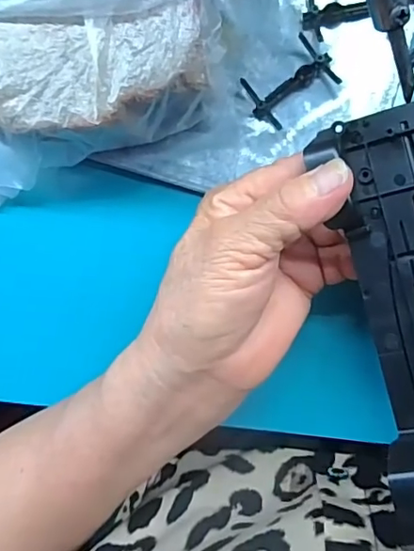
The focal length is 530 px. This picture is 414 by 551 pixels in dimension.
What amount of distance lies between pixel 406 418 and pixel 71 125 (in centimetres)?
19.6

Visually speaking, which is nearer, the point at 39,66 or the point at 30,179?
the point at 39,66

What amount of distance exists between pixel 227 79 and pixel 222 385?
0.166 meters

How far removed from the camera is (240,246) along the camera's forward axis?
19.9 centimetres

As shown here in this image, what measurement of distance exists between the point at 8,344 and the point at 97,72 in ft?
2.022

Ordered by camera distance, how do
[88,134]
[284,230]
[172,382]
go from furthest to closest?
1. [88,134]
2. [172,382]
3. [284,230]

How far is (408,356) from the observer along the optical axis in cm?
21.3

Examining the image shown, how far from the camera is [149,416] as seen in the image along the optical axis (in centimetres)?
24.0

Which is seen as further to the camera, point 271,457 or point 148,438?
point 271,457

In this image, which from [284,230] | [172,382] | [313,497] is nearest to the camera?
[284,230]

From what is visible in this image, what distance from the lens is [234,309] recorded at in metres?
0.206

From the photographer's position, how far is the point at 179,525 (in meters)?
0.295

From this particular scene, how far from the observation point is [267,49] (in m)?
0.283

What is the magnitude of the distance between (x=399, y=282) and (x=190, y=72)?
0.136 meters

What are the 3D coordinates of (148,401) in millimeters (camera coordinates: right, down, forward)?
(-23, 51, 235)

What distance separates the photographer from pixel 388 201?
0.207 meters

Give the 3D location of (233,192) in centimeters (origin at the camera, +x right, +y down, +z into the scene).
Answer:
(1.2, -3.6, 22.4)

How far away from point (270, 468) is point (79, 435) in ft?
0.399

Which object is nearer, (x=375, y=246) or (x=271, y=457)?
(x=375, y=246)

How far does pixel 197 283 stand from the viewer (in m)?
0.208

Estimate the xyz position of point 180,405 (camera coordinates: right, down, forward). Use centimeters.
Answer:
(-1.0, 5.4, 23.8)

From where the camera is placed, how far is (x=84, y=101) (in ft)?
0.807

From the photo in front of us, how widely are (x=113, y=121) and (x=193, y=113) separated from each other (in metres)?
0.045
